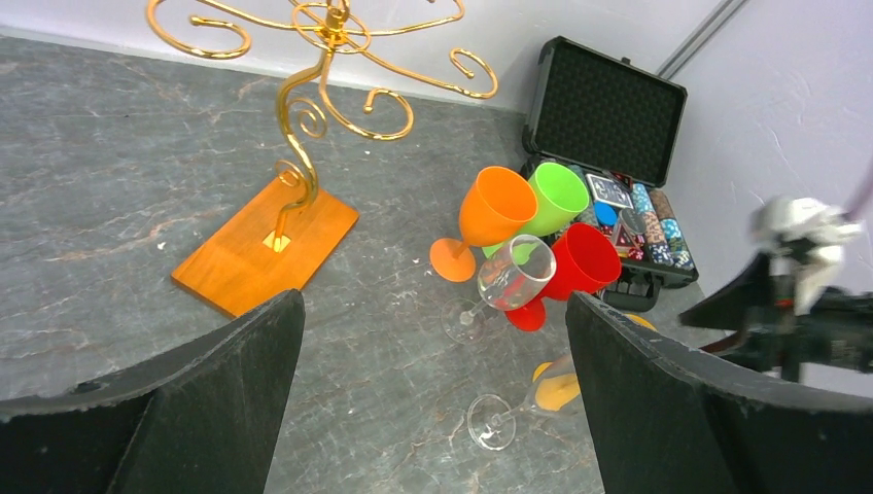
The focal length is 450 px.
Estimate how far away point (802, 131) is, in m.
0.759
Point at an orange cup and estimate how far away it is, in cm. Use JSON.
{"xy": [492, 189], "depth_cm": 56.7}
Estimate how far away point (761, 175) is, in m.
0.816
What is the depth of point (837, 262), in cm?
30.1
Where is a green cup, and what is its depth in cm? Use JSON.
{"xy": [559, 187], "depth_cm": 62.0}
